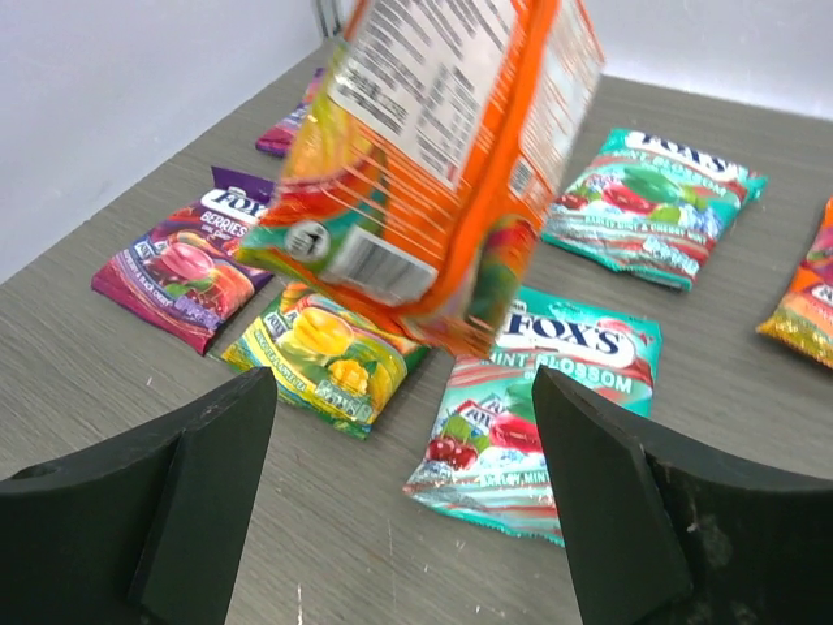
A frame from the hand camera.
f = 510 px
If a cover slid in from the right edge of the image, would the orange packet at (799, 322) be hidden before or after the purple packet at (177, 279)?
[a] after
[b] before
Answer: [b] before
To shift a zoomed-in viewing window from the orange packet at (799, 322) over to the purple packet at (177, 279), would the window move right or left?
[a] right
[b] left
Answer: [b] left
